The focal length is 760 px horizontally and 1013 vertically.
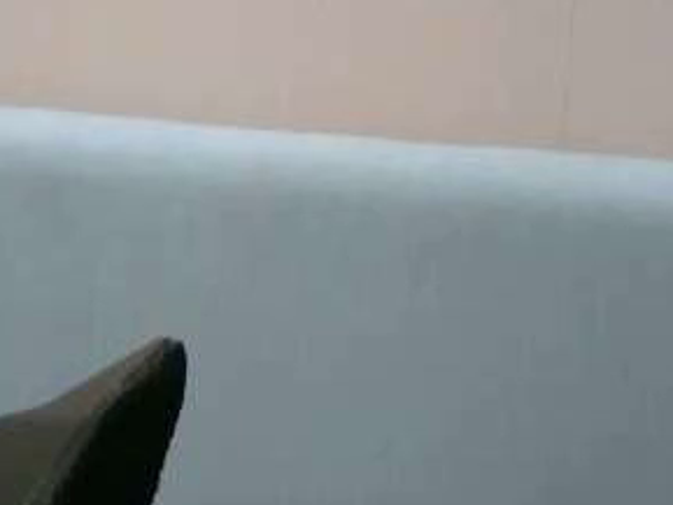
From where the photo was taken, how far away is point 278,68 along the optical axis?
34.03 inches

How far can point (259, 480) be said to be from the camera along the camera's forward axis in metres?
0.71

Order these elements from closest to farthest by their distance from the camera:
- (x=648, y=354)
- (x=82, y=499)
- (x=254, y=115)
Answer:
(x=82, y=499), (x=648, y=354), (x=254, y=115)

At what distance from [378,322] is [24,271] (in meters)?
0.35

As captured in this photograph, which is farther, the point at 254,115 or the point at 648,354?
the point at 254,115

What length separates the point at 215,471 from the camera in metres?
0.72

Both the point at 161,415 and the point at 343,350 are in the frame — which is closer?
the point at 161,415

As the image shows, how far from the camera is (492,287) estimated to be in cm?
66.8

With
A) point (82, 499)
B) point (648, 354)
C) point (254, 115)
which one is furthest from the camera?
point (254, 115)

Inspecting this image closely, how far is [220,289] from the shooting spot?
2.391 ft

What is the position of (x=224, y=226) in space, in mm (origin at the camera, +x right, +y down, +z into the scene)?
(-103, -15, 729)

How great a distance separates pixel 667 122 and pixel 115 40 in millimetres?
610

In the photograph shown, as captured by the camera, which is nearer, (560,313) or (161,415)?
(161,415)

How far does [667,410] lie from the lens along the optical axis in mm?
630

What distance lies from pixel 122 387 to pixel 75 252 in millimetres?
692

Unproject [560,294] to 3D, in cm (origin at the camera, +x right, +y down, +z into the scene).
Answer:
(19.8, 2.8, 65.4)

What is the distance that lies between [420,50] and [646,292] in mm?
322

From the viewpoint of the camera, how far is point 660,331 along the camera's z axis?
633 mm

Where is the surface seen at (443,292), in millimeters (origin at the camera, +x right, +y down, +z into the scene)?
(97, 28, 678)

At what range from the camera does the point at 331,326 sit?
0.70 metres

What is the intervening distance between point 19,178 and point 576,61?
22.37 inches

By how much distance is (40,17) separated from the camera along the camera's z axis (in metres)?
0.92

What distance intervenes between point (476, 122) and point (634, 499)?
34.7 centimetres
